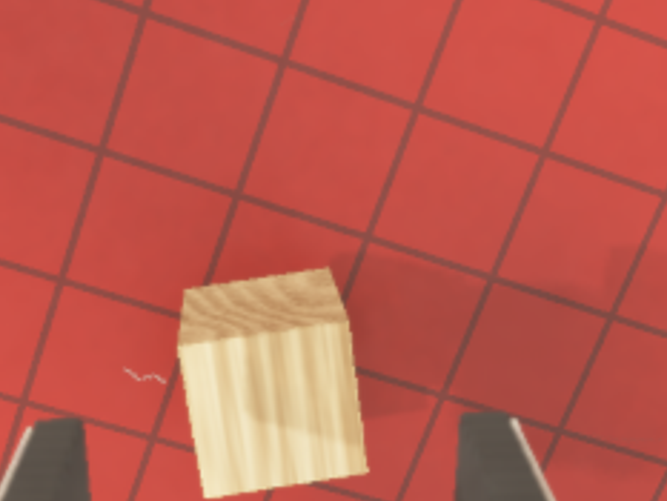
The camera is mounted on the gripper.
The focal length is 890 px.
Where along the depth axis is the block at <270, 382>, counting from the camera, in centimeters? ~16.7 centimeters.
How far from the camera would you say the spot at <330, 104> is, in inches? ~7.3 inches.
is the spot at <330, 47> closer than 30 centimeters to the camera Yes.
